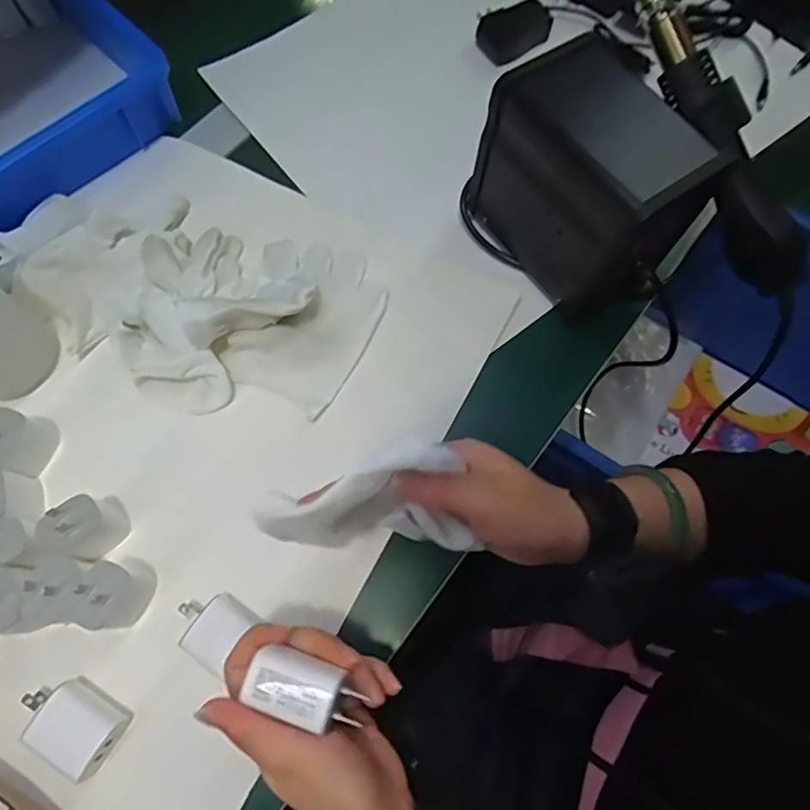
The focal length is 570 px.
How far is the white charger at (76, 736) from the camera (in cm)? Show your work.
Endpoints: (105, 692), (50, 764)
True size ~ 5.9 cm
Size in the image = sqrt((105 - 50)**2 + (764 - 692)**2) = 91 px
Depth = focal length * true size / size in the image = 570 * 5.9 / 91 = 37.0 cm
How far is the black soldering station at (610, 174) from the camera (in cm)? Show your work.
Endpoints: (492, 88), (664, 254)
True size ~ 19.1 cm
Size in the image = sqrt((664 - 492)**2 + (254 - 88)**2) = 239 px
Depth = focal length * true size / size in the image = 570 * 19.1 / 239 = 45.6 cm
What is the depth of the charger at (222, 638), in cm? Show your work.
Endpoints: (181, 605), (235, 646)
True size ~ 4.7 cm
Size in the image = sqrt((235 - 181)**2 + (646 - 605)**2) = 68 px
Depth = focal length * true size / size in the image = 570 * 4.7 / 68 = 39.4 cm
